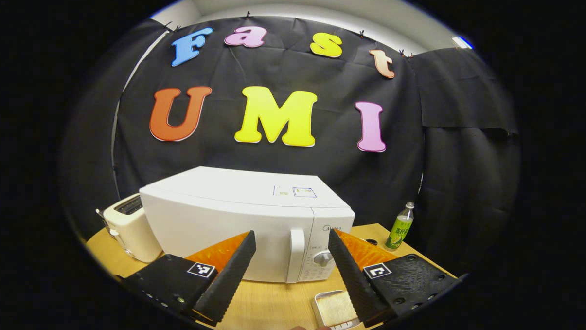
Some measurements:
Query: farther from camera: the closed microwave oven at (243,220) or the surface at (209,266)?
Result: the closed microwave oven at (243,220)
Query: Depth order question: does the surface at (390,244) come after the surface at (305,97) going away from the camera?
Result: no
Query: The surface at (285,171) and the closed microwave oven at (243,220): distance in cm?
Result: 44.6 cm
